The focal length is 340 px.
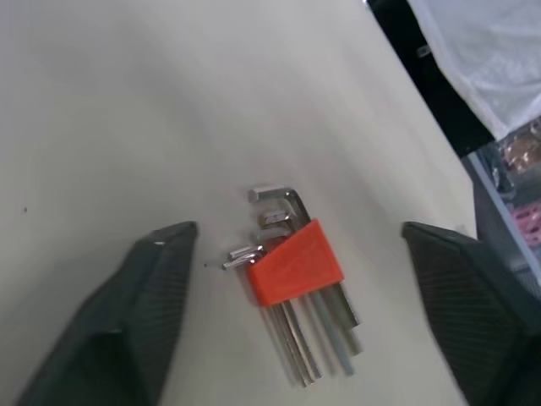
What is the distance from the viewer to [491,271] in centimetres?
6.7

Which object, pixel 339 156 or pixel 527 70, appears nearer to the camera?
pixel 339 156

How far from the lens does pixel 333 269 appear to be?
13.9cm

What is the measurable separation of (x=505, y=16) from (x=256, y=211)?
71.9cm

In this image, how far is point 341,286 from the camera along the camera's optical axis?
15.4cm

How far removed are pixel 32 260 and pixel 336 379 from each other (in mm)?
117

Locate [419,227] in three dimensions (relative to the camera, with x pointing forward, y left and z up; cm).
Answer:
(9.4, -4.1, -0.7)

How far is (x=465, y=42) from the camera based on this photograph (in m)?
0.638

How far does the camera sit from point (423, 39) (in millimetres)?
696

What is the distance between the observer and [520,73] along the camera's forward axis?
616mm

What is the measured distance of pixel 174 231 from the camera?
8.7cm

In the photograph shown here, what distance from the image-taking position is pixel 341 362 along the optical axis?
142 mm

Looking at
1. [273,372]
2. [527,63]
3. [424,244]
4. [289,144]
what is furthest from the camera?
[527,63]

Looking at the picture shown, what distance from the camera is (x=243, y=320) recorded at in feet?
0.388

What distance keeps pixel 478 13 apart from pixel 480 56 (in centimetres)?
8.2

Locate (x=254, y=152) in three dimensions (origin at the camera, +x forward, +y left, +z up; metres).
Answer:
(0.169, 0.011, 0.025)

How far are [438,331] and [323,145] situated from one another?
0.553 feet

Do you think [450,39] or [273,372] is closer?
[273,372]

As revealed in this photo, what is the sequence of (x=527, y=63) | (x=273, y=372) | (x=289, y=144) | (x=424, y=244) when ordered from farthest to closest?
(x=527, y=63)
(x=289, y=144)
(x=273, y=372)
(x=424, y=244)

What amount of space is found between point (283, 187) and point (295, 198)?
14 millimetres

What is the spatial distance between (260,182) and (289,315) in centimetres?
6.4

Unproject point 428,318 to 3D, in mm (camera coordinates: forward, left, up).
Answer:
(86, -40, -31)

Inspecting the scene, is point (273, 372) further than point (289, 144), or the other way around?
point (289, 144)
